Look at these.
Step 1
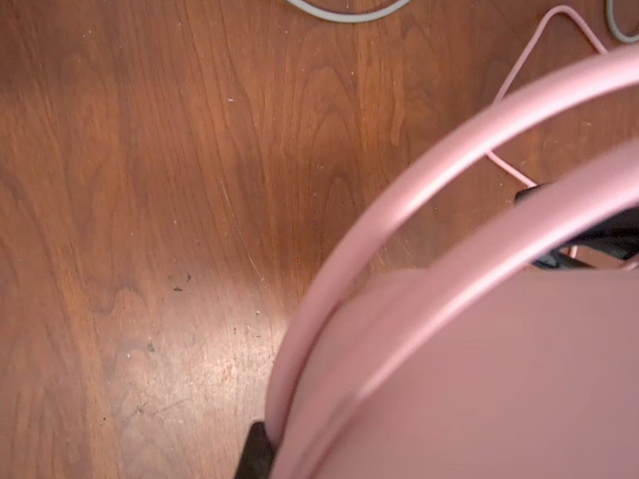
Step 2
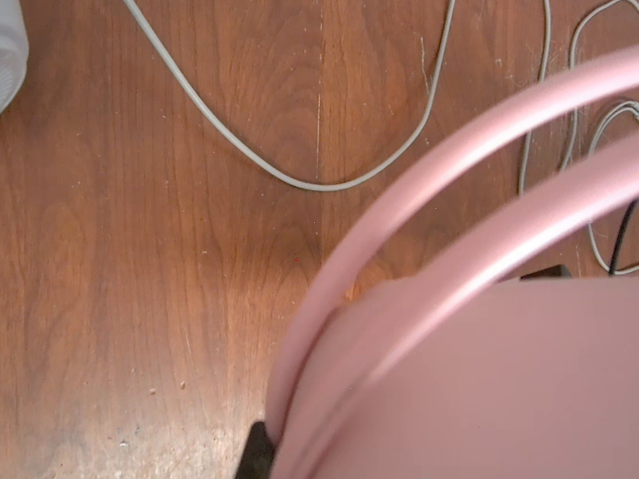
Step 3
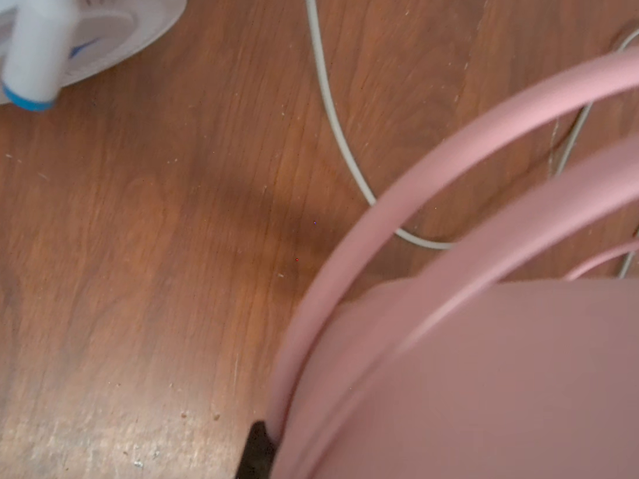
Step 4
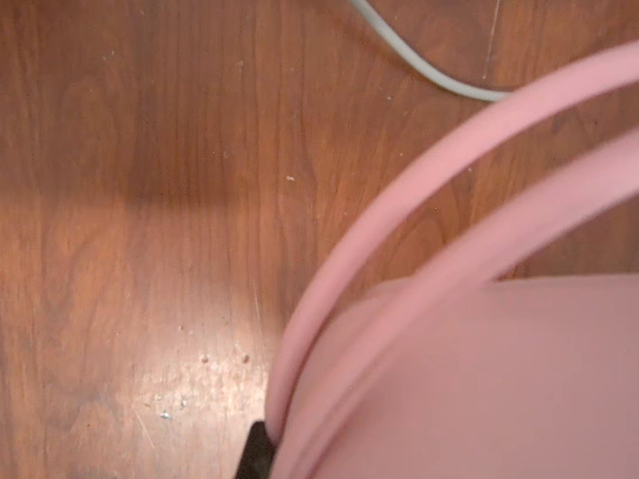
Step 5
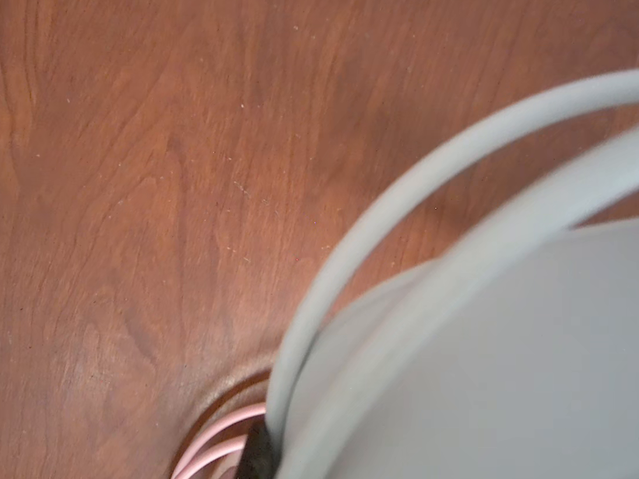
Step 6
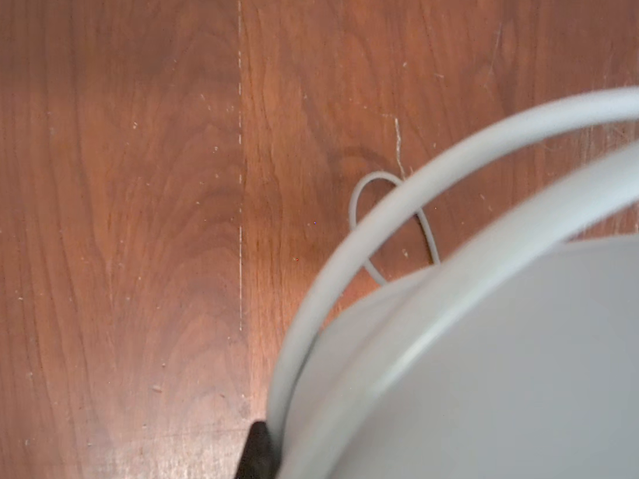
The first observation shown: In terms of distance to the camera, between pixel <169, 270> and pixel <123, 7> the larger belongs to pixel <169, 270>.
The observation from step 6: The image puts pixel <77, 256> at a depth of 17.6 cm.
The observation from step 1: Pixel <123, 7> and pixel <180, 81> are 4.2 cm apart.
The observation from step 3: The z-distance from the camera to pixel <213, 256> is 18.1 cm.
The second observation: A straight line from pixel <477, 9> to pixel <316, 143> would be 20.4 cm long.
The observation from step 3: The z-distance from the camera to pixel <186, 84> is 16.0 cm.
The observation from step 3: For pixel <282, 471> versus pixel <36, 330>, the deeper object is pixel <36, 330>.
